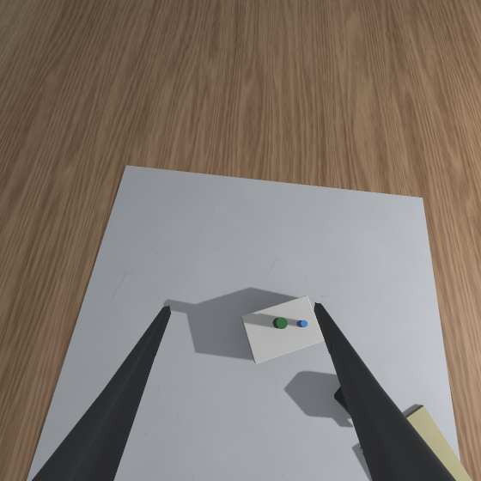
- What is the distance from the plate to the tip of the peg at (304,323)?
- Approx. 1.8cm.
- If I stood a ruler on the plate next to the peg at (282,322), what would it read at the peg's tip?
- Approx. 2.3cm.
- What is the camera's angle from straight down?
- Approx. 19°.
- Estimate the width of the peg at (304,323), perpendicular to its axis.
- Approx. 0.6cm.
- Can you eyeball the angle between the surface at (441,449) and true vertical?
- Approx. 90°.
